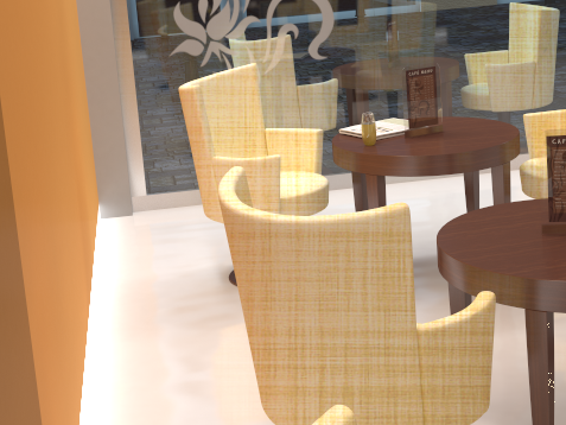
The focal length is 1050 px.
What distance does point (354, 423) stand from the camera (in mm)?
1533

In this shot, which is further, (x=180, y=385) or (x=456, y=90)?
(x=456, y=90)

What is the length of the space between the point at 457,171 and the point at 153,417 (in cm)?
169

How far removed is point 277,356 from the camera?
9.32 feet

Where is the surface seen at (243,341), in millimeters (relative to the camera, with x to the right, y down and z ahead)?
(-167, 539, 4496)

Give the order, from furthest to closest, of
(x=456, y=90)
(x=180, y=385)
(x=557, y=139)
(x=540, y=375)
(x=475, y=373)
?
(x=456, y=90) > (x=180, y=385) > (x=557, y=139) > (x=540, y=375) > (x=475, y=373)

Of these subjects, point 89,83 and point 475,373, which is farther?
point 89,83

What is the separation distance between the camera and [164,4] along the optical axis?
251 inches

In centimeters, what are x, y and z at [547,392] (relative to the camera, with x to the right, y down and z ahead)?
(75, 51, 308)

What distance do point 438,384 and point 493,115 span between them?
434 centimetres

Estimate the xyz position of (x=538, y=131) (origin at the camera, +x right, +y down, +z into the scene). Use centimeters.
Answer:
(127, -41, 530)

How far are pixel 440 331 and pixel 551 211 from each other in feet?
2.70

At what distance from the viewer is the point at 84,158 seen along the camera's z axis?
5.49 m

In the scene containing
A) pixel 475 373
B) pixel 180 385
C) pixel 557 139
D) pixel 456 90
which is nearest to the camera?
pixel 475 373

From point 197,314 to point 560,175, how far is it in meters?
2.06

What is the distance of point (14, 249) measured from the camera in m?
2.38

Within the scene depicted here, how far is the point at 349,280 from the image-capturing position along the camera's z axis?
2.63 meters

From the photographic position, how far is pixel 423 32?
21.9 ft

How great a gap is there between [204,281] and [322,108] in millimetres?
1855

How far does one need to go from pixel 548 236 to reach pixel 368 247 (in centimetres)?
98

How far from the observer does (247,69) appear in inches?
212

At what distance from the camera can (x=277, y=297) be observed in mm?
2757

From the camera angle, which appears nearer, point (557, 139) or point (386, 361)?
point (386, 361)
